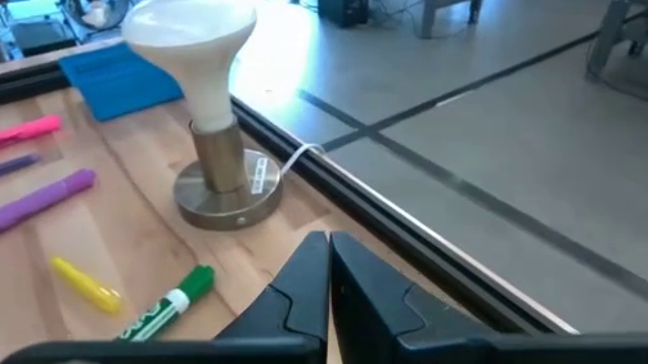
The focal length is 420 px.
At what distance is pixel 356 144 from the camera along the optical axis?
2080 millimetres

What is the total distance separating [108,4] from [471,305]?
3798 mm

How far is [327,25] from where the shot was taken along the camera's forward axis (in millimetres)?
3565

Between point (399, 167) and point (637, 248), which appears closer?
point (637, 248)

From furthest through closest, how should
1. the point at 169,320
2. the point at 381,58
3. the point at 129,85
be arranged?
the point at 381,58 → the point at 129,85 → the point at 169,320

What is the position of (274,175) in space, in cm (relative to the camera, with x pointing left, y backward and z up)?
(4.6, -38.1, 0.6)

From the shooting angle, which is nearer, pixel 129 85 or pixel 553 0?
pixel 129 85

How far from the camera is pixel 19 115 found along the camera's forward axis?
522 mm

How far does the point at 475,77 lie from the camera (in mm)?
2688

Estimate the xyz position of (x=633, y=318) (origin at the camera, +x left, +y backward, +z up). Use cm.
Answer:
(-91.9, -130.8, -40.7)

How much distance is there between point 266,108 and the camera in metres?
2.396

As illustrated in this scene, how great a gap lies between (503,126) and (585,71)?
98.8 cm

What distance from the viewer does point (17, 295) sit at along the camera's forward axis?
0.294m

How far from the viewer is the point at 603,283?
1412 mm

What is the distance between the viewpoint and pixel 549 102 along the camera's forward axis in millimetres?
2408

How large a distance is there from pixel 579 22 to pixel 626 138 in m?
1.875

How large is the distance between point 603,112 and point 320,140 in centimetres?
152.7

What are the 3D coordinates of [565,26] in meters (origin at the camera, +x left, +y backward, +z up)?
(-1.902, -3.438, 1.233)

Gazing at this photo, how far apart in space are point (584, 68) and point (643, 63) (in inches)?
15.92

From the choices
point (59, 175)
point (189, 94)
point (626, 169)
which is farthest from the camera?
point (626, 169)

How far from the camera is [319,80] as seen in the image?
2.687 metres

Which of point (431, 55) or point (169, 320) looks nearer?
point (169, 320)
